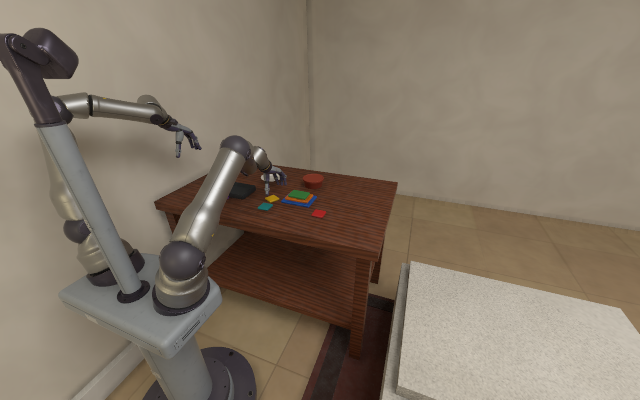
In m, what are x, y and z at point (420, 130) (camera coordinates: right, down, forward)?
(1.068, -0.739, 2.752)

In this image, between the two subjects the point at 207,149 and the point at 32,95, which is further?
the point at 207,149

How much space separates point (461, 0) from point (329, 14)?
1174 millimetres

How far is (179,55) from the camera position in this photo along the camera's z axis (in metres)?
1.389

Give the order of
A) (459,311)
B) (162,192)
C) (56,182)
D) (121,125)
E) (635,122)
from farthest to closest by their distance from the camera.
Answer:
(635,122), (162,192), (121,125), (459,311), (56,182)

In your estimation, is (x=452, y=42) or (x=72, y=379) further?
(x=452, y=42)

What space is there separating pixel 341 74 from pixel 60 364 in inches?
116.76

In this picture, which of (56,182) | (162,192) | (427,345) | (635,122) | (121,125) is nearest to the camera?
(56,182)

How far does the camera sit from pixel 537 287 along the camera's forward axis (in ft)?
6.156

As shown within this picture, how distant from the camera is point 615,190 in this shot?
2.391 metres

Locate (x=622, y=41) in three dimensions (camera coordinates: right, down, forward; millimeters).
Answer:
(2295, -1203, 1965)

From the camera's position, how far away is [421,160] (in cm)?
288.8

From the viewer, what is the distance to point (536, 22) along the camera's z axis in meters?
2.082

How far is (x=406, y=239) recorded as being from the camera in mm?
2382

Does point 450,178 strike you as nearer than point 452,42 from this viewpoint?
No

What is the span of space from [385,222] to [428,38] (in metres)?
2.092

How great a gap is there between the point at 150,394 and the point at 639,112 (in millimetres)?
3890

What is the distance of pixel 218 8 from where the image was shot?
158.1 cm

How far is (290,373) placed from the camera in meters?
1.376

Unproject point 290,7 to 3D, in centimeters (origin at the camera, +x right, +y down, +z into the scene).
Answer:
(-26.6, -173.7, 233.6)

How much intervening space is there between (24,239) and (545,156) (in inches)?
141.80

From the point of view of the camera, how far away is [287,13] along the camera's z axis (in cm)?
230.6

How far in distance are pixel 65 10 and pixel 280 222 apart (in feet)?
3.653
